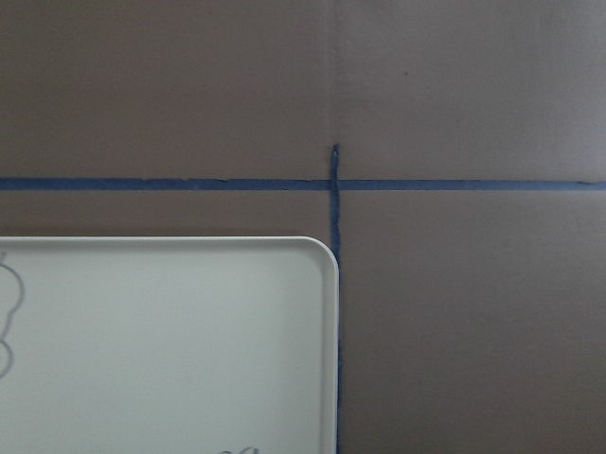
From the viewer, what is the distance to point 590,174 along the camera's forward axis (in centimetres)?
49.6

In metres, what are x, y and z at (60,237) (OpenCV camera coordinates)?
(-0.187, 0.006, 0.338)

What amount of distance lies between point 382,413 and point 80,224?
315 mm

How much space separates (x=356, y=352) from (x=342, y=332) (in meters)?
0.024

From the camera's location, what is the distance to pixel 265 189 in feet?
1.293

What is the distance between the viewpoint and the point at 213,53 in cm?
38.7

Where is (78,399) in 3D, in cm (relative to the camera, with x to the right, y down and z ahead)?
(-17.6, 13.3, 34.4)

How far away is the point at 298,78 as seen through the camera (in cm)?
40.7

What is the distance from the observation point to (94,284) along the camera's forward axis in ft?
1.152

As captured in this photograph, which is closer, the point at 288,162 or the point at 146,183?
the point at 146,183

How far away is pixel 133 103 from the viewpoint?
1.205ft

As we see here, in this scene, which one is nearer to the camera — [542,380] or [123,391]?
[123,391]

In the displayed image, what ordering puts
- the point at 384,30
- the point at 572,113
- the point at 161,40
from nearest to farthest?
the point at 161,40
the point at 384,30
the point at 572,113

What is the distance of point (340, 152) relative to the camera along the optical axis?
416mm

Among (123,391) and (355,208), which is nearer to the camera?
(123,391)

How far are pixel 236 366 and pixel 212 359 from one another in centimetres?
2.1

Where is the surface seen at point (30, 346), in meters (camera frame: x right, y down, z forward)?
(-0.209, 0.090, 0.337)

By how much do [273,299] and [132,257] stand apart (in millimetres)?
123

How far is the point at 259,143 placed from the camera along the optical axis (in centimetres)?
39.4

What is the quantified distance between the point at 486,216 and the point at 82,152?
0.384 metres

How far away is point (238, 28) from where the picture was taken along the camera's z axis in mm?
394

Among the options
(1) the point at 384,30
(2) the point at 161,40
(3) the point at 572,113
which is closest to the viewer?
(2) the point at 161,40

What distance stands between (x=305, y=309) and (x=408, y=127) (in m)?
0.205
